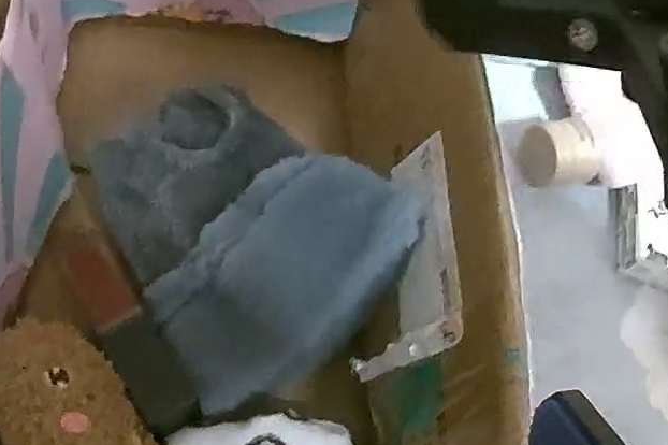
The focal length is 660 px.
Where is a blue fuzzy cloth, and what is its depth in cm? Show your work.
Location: (287, 272)
Edges: (188, 370), (383, 179)
Size in pixels = sqrt((383 - 188)^2 + (370 - 179)^2) = 273 px
Physical size ≈ 10.2 cm
Depth = focal length * physical size / size in pixels = 660 * 10.2 / 273 = 24.7 cm
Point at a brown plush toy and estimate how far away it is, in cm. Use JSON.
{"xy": [72, 432], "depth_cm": 21.3}
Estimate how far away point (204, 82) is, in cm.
32.4
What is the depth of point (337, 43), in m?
0.332
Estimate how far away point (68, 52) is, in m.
0.320
